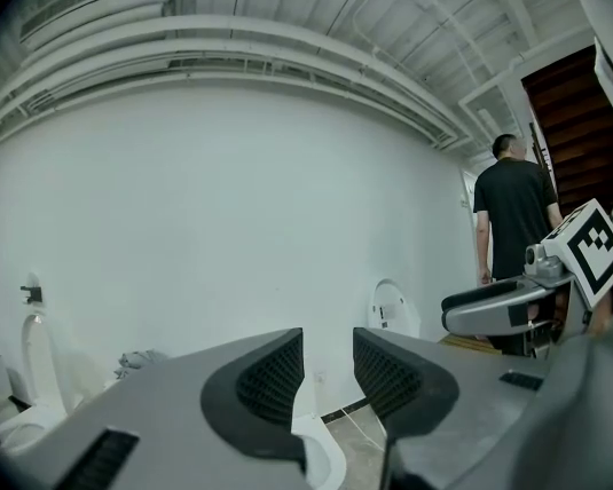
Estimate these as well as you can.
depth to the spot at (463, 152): 2.09 m
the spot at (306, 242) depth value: 1.06 m
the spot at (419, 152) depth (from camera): 1.66 m
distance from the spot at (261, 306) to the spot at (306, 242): 0.45 m
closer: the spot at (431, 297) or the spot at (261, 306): the spot at (261, 306)
